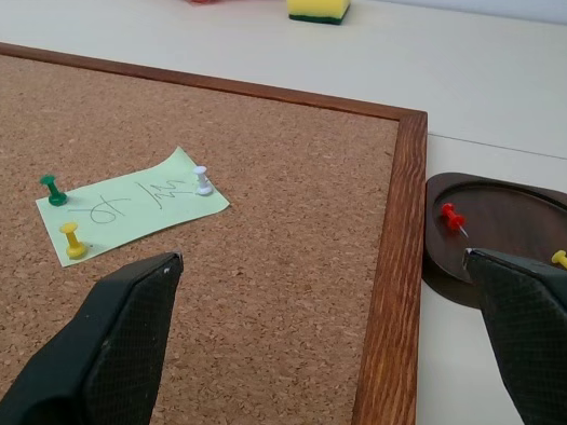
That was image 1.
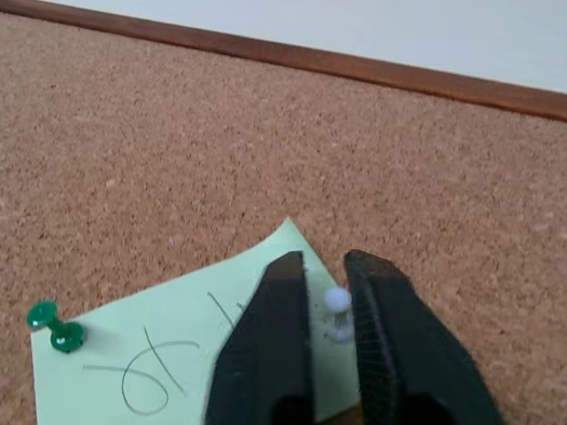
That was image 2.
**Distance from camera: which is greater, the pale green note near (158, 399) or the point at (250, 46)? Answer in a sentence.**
Out of the pale green note near (158, 399) and the point at (250, 46), the one further from the camera is the point at (250, 46).

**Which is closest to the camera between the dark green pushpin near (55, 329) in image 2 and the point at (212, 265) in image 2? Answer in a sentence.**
Of the dark green pushpin near (55, 329) in image 2 and the point at (212, 265) in image 2, the shallower in depth is the dark green pushpin near (55, 329) in image 2.

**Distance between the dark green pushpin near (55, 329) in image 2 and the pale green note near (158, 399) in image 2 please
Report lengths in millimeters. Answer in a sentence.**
The 3D distance between the dark green pushpin near (55, 329) in image 2 and the pale green note near (158, 399) in image 2 comes to 29 mm.

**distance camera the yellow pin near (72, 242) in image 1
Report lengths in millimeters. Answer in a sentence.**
The z-distance from the camera to the yellow pin near (72, 242) in image 1 is 169 mm.

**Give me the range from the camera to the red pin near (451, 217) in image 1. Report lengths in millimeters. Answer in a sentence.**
The camera sees the red pin near (451, 217) in image 1 at a depth of 200 mm.

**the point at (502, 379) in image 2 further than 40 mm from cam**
yep

